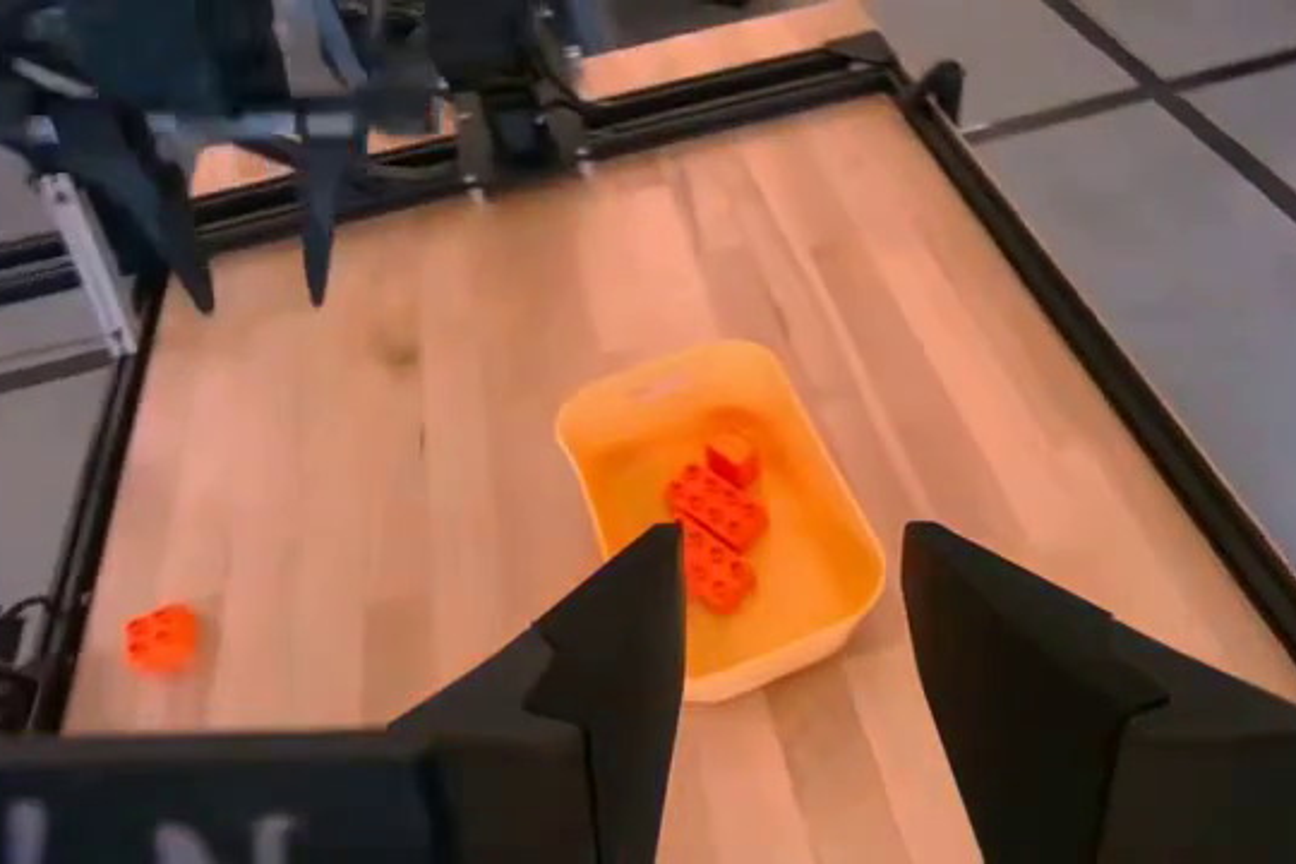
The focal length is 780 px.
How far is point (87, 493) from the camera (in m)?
0.590
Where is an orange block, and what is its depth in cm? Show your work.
Position in the image: (164, 632)
Edge pixels: (162, 608), (162, 673)
Span in the image = 673 − 608 = 65 px
Physical span ≈ 4.1 cm
Depth = focal length × physical span ÷ span in the image = 780 × 4.1 ÷ 65 = 49.2 cm
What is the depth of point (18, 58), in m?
0.307
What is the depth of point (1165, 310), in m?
1.616
